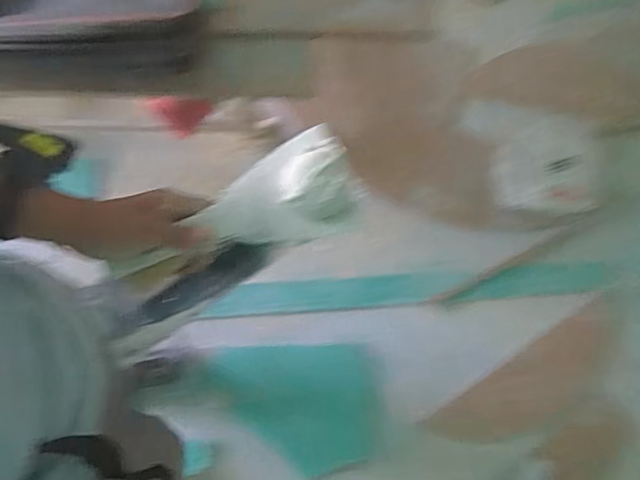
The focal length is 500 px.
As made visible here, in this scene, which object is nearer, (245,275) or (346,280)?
(245,275)

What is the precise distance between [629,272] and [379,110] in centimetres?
86.6

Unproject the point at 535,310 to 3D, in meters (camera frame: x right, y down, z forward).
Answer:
(0.612, 0.200, 1.508)

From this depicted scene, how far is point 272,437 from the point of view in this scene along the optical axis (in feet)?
4.295

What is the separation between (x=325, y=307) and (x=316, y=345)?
0.359 ft

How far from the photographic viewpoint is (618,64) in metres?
1.724

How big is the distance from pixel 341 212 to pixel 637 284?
4.765ft

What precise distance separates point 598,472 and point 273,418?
88.8 centimetres

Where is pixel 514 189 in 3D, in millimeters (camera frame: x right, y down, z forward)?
(551, -149, 1485)

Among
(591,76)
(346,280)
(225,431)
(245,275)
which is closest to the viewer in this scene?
(245,275)

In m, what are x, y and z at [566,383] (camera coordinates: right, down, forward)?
(0.664, 0.389, 1.450)

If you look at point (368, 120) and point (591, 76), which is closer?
point (368, 120)

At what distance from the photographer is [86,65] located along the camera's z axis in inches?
26.03

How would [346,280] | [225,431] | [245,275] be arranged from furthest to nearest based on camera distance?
[346,280] > [225,431] > [245,275]

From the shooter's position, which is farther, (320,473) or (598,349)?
(598,349)

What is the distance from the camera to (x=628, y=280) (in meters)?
1.534

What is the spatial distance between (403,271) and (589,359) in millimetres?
559

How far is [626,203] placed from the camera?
160.2cm

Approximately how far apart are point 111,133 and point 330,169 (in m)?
1.139

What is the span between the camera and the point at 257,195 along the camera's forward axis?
0.399 m

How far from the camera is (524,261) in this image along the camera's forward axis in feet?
5.155

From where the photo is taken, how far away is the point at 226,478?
1270 millimetres

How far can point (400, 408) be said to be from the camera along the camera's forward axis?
1399 millimetres
